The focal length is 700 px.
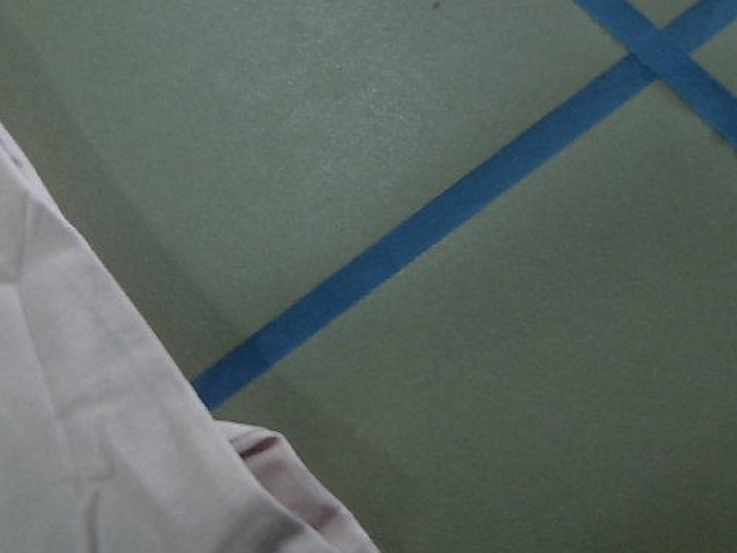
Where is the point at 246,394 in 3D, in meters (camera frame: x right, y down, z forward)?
(-0.032, 0.030, 0.180)

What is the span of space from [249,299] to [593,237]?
9.0 cm

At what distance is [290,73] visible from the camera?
0.671 ft

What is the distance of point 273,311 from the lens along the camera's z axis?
185 mm

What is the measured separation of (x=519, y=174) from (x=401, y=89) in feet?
0.137

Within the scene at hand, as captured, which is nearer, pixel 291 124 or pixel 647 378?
pixel 647 378

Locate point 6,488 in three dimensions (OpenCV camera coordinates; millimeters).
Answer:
(-94, 55, 177)

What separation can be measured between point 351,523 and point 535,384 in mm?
55

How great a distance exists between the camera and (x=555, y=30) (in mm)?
195

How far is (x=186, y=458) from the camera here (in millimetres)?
167

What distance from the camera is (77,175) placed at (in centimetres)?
20.6

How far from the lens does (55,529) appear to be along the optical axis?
0.172m

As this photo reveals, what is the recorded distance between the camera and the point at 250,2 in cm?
21.4

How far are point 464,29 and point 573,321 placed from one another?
0.089 metres

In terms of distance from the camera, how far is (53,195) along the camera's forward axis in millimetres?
206

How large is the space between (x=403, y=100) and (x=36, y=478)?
0.140 m

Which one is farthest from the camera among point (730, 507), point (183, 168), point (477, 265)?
point (183, 168)

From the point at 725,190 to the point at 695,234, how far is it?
0.045 feet

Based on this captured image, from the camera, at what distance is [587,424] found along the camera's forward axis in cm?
16.5

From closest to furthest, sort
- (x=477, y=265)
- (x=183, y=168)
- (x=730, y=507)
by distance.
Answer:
1. (x=730, y=507)
2. (x=477, y=265)
3. (x=183, y=168)

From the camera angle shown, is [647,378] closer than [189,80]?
Yes

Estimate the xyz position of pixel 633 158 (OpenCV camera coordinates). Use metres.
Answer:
(0.068, -0.030, 0.181)
